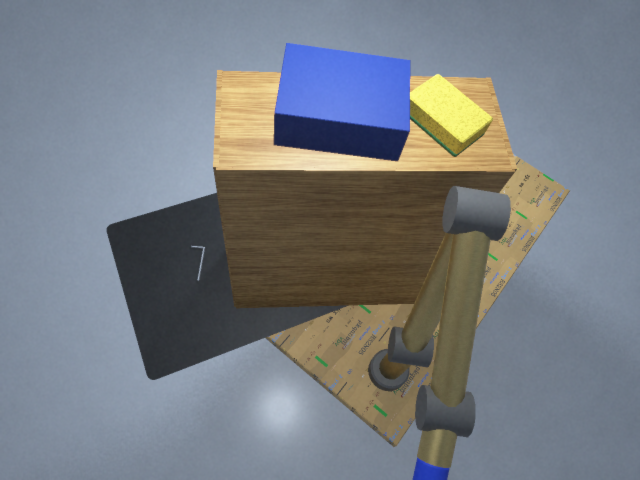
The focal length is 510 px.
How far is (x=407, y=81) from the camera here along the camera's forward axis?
0.655m

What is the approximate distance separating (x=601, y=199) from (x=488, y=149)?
183.5cm

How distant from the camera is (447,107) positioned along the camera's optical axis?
2.232ft

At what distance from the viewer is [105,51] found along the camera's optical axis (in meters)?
2.346

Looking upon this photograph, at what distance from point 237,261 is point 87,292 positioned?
45.88 inches

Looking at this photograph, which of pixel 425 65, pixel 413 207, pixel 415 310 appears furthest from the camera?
pixel 425 65

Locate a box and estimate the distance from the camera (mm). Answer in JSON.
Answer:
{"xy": [343, 102], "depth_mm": 628}

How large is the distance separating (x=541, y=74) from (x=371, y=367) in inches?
84.09

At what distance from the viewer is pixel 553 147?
234.3 cm

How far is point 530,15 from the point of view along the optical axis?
2765 millimetres

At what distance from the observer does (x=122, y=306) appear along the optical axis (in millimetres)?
1802

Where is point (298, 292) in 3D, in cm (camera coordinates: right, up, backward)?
(-4.4, -10.7, -103.4)

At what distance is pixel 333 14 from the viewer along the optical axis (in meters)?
2.614

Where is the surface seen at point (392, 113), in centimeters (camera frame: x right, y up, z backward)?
(9.0, 15.7, -62.8)

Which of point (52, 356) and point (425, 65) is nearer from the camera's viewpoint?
point (52, 356)

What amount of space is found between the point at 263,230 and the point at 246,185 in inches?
5.06

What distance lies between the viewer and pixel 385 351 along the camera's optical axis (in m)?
1.047

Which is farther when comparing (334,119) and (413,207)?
(413,207)
